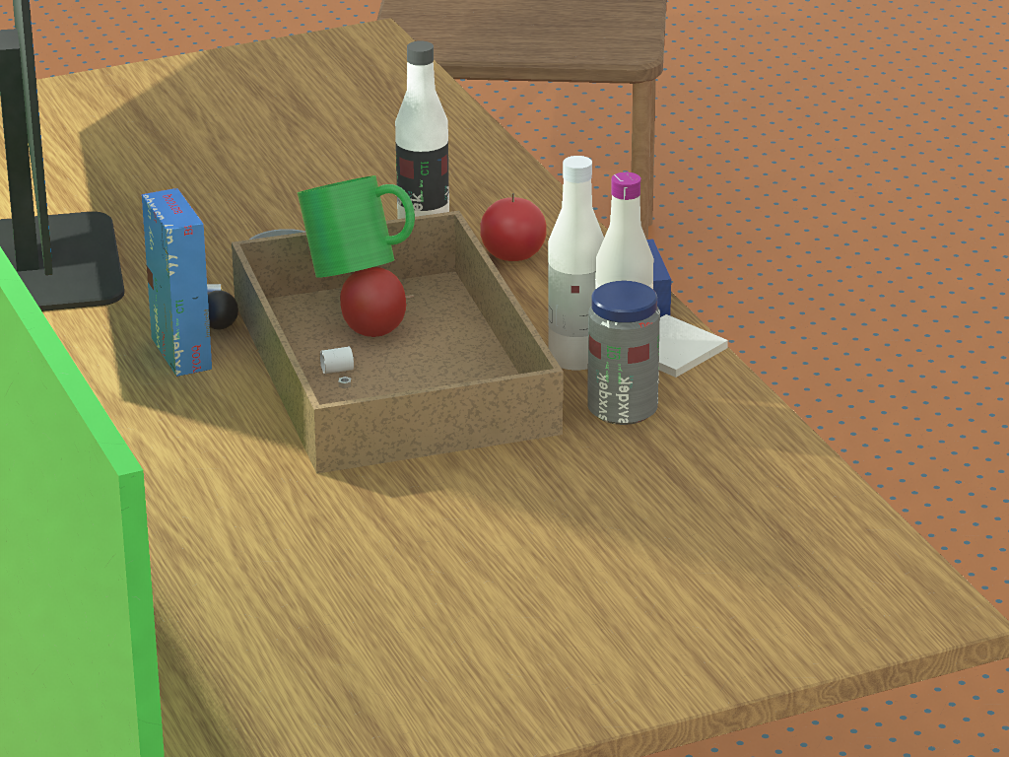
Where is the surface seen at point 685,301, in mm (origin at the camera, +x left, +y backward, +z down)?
(-286, -4892, -122)

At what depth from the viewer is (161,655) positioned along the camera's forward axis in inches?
111.72

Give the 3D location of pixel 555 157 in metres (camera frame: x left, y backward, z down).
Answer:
(-0.088, -5.348, -0.382)

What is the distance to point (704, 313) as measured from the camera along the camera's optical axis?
15.929ft

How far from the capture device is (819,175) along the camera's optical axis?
17.324 ft

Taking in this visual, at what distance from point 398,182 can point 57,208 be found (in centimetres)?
41.6

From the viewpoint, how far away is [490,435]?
315.3 cm

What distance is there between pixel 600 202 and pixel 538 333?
2.006m

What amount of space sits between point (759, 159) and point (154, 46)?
3.930ft

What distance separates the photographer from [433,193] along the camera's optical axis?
11.569 ft

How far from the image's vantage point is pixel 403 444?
3.127 meters

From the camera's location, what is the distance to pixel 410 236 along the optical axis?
344.6 centimetres

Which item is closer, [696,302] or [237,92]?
[237,92]

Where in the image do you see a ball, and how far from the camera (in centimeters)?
(222, 309), 334.9 centimeters

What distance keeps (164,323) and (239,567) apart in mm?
417

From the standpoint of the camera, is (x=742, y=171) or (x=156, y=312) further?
(x=742, y=171)

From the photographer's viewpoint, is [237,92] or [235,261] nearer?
[235,261]

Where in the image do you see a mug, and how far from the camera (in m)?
(351, 225), 3.310 m

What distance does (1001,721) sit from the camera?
3917 mm
